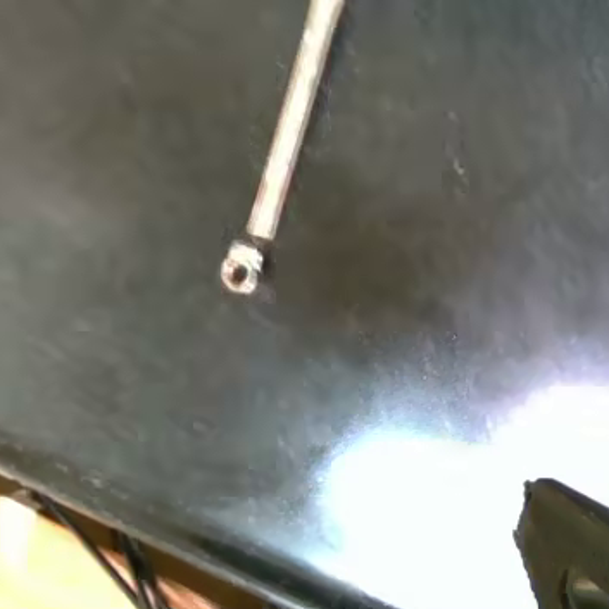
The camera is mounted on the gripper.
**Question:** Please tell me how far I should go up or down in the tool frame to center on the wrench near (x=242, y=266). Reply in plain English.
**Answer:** The TCP, moving up or down in gripper coordinates to center on the wrench near (x=242, y=266), needs to go 0.042 metres down.

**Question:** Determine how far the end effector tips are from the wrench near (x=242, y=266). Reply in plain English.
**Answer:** Straight-line range from the fingertips to the wrench near (x=242, y=266): 0.223 metres.

